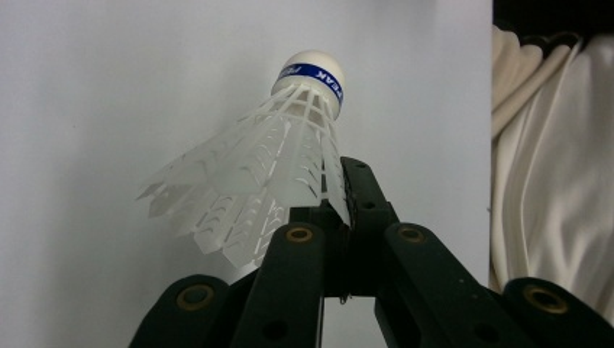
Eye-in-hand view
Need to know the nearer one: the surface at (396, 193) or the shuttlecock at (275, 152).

The shuttlecock at (275, 152)

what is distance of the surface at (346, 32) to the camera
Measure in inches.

About 8.2 inches

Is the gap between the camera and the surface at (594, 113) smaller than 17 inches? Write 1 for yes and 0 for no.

1

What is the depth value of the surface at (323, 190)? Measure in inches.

About 3.8 inches

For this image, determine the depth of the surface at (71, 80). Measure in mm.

About 172 millimeters

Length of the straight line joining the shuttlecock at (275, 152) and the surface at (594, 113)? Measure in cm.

About 29.5 centimeters

